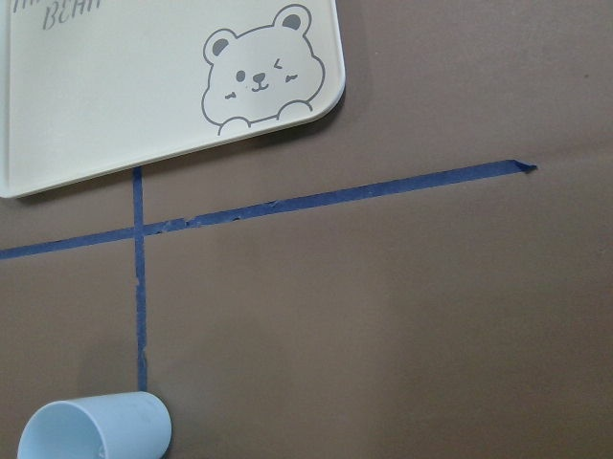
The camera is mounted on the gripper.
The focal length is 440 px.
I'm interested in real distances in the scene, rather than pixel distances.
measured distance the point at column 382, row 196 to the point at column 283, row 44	15.6 centimetres
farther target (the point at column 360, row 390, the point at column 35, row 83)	the point at column 35, row 83
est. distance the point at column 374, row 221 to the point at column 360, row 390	12.1 centimetres
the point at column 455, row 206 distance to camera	30.8 centimetres
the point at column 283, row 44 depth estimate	36.9 centimetres
